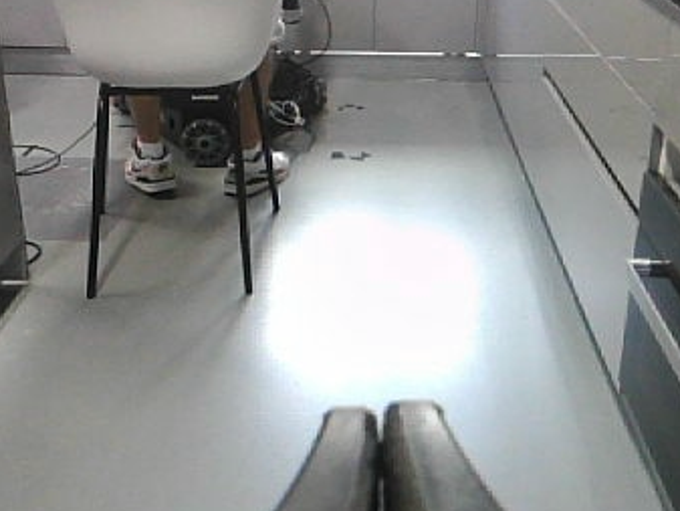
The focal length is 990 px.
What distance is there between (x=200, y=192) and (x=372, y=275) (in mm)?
719

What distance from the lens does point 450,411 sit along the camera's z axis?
1805mm

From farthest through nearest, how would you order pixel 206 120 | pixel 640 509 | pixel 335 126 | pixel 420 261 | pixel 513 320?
pixel 335 126, pixel 206 120, pixel 420 261, pixel 513 320, pixel 640 509

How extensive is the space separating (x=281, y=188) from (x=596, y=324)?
3.892ft

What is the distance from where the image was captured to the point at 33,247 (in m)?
2.486

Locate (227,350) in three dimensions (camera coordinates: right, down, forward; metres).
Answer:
(-0.227, 0.191, 2.018)

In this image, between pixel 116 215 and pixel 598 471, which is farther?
pixel 116 215

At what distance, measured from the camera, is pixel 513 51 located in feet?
9.899

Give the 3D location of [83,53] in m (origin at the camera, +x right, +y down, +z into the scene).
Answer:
(-0.547, -0.432, 2.145)

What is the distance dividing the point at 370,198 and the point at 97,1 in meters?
0.998

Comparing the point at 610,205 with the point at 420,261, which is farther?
the point at 420,261

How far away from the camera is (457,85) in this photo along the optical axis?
12.713 ft

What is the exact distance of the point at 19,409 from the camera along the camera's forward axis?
1.842 m

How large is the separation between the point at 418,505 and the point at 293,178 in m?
2.837

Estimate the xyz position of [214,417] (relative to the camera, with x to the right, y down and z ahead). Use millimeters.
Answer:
(-223, 289, 1803)

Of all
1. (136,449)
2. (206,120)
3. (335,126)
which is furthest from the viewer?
(335,126)

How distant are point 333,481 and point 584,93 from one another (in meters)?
1.944

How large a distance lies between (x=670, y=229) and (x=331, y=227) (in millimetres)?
1300

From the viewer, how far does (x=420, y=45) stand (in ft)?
12.962

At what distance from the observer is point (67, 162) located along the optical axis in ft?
10.041

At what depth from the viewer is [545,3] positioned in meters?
2.368

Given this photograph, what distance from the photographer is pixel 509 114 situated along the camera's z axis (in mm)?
3196
